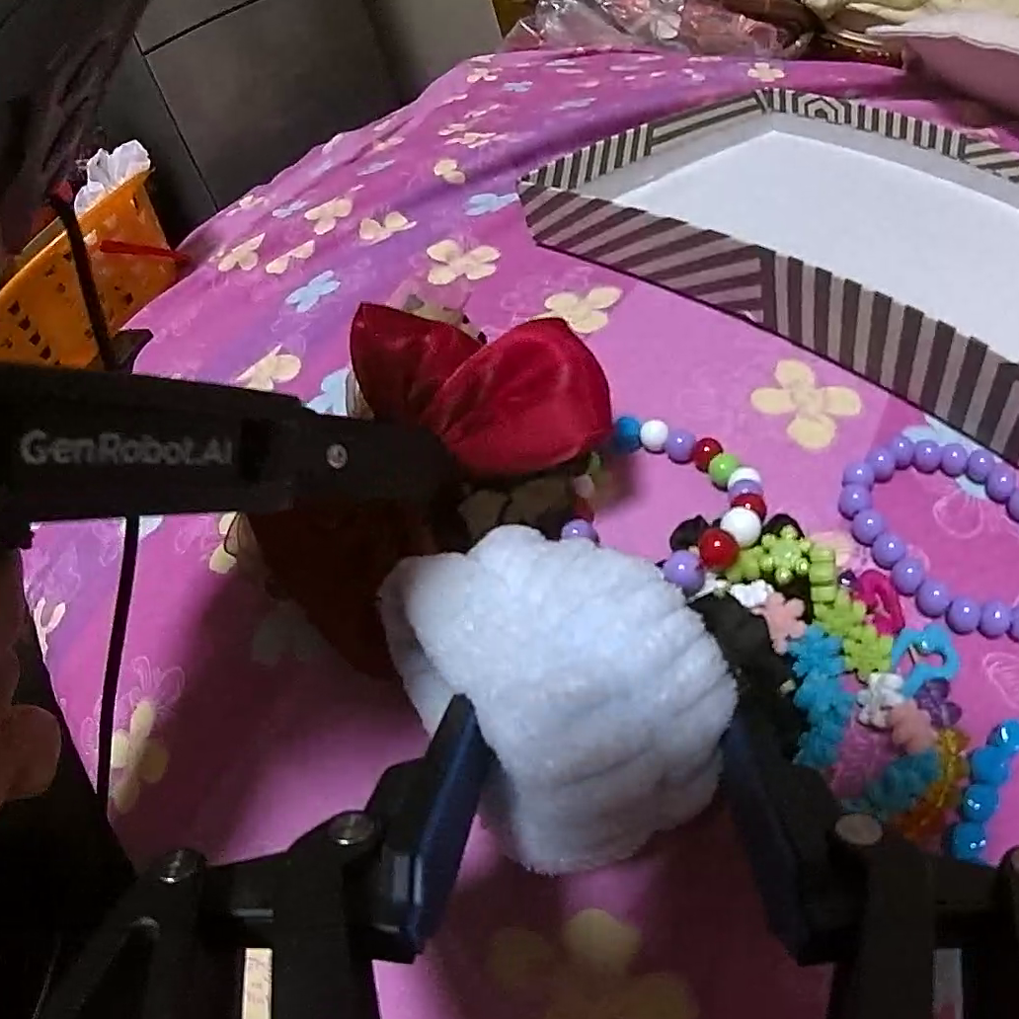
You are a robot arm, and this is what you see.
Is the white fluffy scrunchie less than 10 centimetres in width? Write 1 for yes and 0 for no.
1
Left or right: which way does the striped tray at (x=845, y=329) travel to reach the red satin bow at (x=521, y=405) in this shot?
left
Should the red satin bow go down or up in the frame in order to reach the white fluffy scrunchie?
down
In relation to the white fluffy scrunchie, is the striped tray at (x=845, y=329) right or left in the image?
right
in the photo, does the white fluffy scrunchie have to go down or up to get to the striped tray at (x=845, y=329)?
up
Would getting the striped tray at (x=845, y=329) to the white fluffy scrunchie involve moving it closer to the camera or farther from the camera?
closer
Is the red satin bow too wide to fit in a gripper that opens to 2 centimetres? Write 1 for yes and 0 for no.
1
